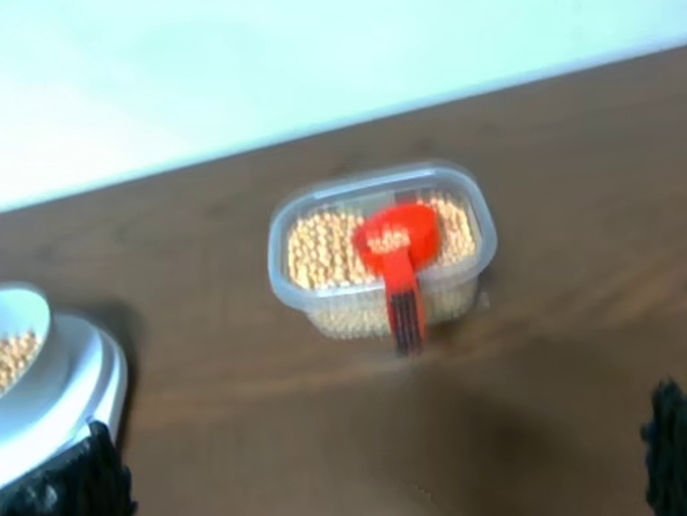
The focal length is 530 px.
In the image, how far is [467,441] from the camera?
1.076ft

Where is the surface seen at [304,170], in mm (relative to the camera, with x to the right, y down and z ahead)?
(-42, -95, 585)

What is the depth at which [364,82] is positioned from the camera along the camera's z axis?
1.948 feet

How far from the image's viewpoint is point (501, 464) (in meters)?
0.31

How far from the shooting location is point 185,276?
0.50 metres

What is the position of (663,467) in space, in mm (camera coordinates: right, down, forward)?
(51, 33, 80)

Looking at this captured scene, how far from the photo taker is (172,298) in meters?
0.49

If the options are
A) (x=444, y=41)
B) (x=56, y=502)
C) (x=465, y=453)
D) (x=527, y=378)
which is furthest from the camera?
(x=444, y=41)

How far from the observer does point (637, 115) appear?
526mm

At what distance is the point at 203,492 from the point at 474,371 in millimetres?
197

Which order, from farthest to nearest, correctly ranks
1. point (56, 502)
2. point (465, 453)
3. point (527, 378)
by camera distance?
point (527, 378), point (465, 453), point (56, 502)

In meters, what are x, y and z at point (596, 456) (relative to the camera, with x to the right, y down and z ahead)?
(0.150, 0.118, 0.303)

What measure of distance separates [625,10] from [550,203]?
0.27 m

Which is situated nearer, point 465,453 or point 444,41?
point 465,453

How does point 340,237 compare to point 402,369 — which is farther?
point 340,237

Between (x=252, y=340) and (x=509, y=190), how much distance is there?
0.27 metres

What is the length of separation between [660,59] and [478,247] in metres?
0.42

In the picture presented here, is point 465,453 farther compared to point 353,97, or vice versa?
point 353,97

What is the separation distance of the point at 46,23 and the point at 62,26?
0.01 meters

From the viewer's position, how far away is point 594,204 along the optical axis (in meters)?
0.45

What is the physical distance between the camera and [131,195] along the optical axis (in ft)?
2.06

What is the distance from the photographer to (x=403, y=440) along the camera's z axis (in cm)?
33.9

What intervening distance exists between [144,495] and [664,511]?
35.0 cm
